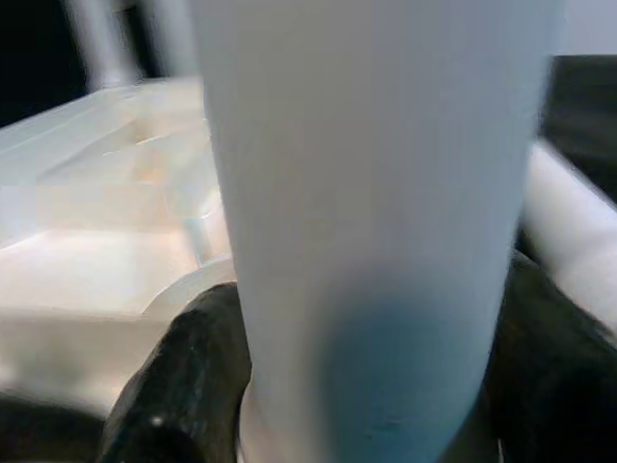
the spot at 320,434 distance to camera: 61 millimeters.
sensor-to-spot at 284,420 distance: 65 millimeters.
the spot at 219,349 depth estimate: 64 millimeters.
the spot at 273,373 depth estimate: 64 millimeters.
the spot at 456,396 depth estimate: 60 millimeters.
the spot at 456,454 depth value: 63 millimeters.
